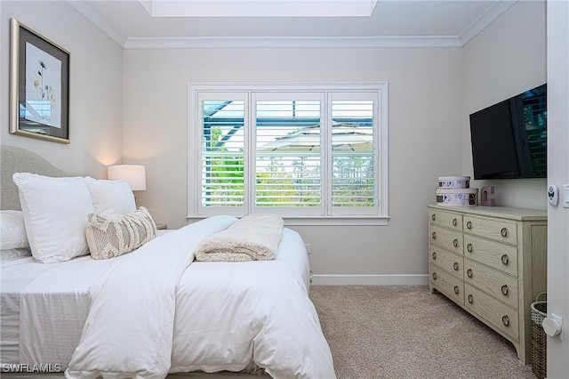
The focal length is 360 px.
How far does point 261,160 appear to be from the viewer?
385cm

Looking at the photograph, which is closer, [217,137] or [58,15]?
[58,15]

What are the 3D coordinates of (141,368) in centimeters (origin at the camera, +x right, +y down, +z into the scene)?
(-53, 67, 133)

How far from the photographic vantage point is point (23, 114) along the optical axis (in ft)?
7.97

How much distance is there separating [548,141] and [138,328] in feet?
7.08

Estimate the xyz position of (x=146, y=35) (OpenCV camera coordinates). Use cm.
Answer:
(-145, -162, 373)

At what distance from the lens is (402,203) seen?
3.82 meters

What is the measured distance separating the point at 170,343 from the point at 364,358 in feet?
4.29

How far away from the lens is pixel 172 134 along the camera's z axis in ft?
12.7

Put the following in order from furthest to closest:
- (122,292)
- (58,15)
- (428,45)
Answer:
(428,45) > (58,15) > (122,292)

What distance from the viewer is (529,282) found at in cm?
213

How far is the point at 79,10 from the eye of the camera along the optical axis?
10.0ft

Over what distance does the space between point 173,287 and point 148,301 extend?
11cm

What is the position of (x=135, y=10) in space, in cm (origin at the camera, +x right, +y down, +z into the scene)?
(-135, -162, 322)

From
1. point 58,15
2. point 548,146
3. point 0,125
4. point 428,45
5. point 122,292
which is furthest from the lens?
point 428,45

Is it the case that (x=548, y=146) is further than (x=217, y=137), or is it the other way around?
(x=217, y=137)

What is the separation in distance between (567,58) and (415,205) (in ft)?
7.43

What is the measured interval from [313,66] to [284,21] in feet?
1.90

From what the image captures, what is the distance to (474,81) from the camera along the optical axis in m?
3.58

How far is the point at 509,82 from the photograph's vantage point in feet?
9.89

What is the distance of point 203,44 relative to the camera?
3820mm

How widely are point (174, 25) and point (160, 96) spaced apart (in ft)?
2.46

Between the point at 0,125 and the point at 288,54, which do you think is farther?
the point at 288,54
